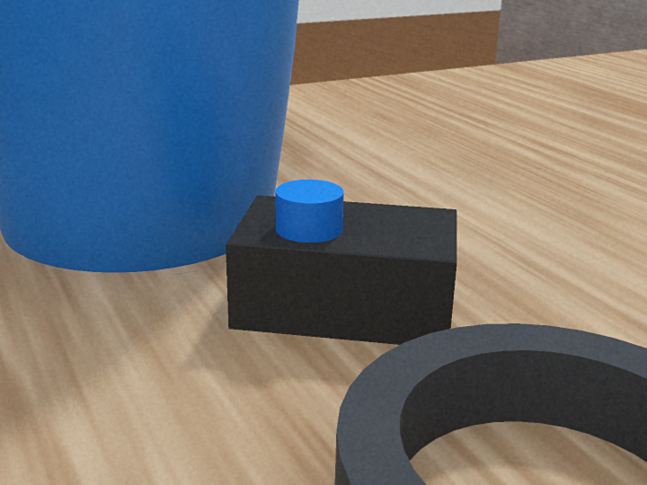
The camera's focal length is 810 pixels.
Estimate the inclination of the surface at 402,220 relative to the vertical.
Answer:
90 degrees
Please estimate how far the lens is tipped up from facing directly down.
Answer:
66 degrees
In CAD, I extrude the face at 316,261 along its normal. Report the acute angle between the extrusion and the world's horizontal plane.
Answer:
0 degrees
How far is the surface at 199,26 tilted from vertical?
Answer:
5 degrees
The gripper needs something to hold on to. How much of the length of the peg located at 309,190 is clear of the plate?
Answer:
14 millimeters
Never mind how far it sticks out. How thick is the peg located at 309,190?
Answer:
23 millimeters
